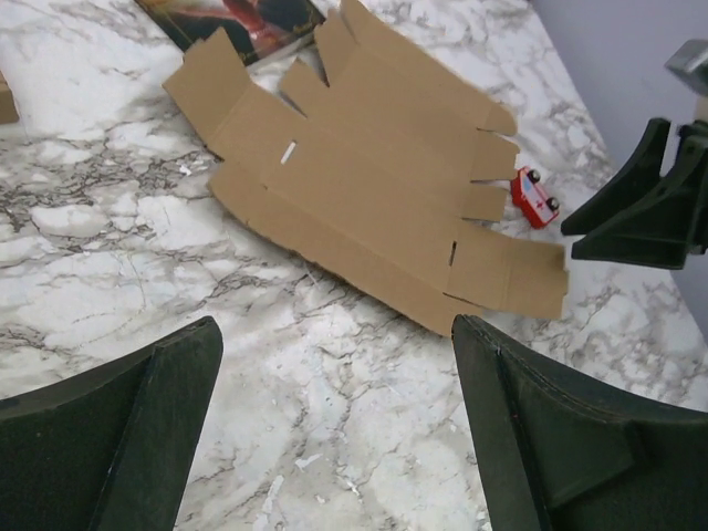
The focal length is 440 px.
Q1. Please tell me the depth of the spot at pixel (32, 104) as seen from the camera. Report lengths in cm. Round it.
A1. 28 cm

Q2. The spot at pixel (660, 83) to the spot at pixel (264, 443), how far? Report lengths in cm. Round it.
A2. 74 cm

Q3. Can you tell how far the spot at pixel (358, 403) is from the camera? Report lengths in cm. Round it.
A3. 32 cm

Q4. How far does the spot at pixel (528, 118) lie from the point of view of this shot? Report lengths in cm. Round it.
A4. 59 cm

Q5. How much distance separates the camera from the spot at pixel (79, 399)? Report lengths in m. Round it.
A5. 0.08 m

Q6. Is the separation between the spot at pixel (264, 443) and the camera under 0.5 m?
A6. yes

